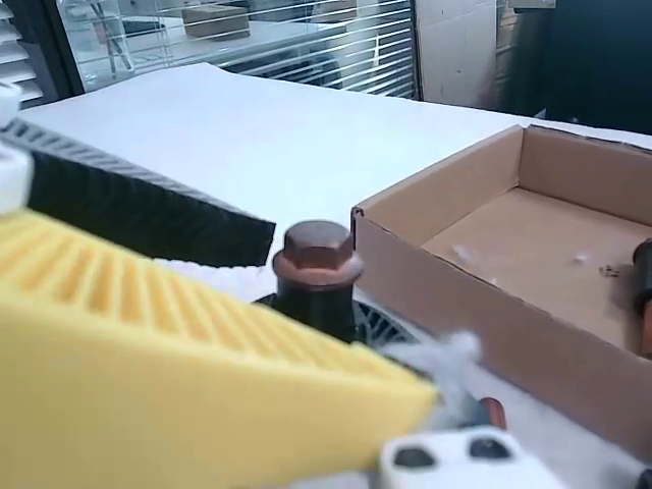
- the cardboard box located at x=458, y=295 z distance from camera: 174 mm.
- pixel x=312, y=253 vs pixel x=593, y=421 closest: Pixel x=312, y=253.
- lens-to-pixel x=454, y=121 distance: 444 mm.
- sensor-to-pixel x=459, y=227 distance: 260 mm.
